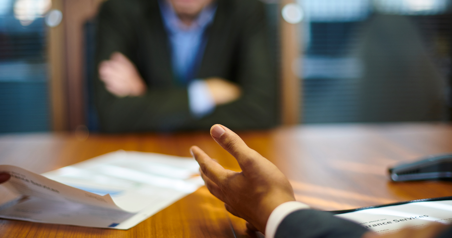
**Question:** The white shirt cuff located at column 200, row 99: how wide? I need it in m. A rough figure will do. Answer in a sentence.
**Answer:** The white shirt cuff located at column 200, row 99 is approximately 0.06 m in width.

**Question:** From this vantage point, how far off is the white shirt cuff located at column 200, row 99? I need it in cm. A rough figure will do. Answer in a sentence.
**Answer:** The white shirt cuff located at column 200, row 99 appears at a camera distance of 100 cm.

